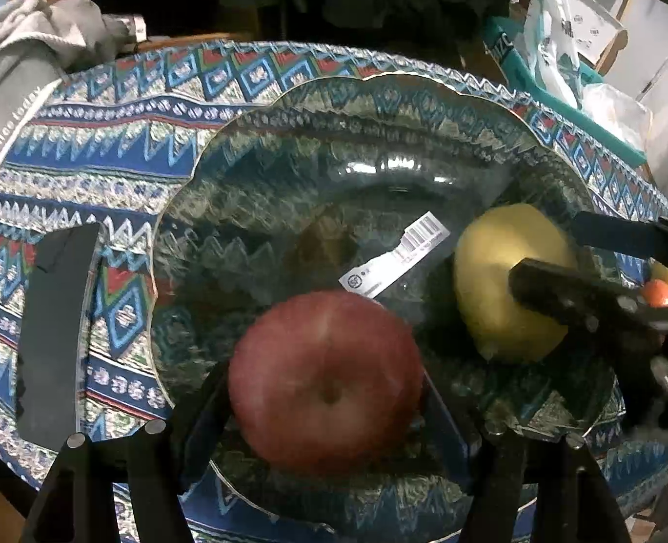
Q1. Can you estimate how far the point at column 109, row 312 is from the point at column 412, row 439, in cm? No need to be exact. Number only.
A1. 19

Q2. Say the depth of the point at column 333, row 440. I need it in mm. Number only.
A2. 79

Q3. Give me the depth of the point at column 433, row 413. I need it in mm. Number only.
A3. 87

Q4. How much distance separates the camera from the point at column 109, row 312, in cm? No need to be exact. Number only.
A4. 15

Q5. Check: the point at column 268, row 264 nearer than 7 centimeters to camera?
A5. no

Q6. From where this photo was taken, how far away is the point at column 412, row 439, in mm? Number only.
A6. 136

